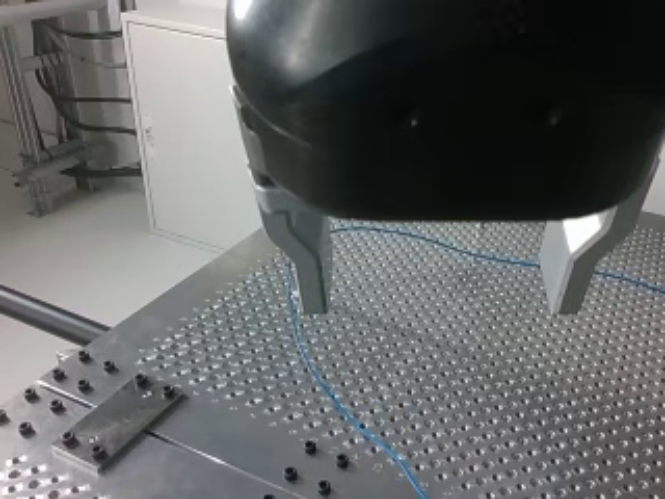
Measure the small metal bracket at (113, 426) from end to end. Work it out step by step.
Real size ~ 9.8 cm
Endpoints: (71, 461), (167, 384)
Apparent size = sqrt((167 - 71)**2 + (461 - 384)**2) = 123 px
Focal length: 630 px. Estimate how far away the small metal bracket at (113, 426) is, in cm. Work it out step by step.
Distance from the camera = focal length * real size / apparent size = 630 * 9.8 / 123 = 50.2 cm
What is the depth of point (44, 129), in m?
2.22
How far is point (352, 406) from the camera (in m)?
0.57
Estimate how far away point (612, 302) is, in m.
0.76
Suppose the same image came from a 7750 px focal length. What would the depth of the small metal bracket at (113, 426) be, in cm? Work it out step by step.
Distance from the camera = focal length * real size / apparent size = 7750 * 9.8 / 123 = 617.5 cm
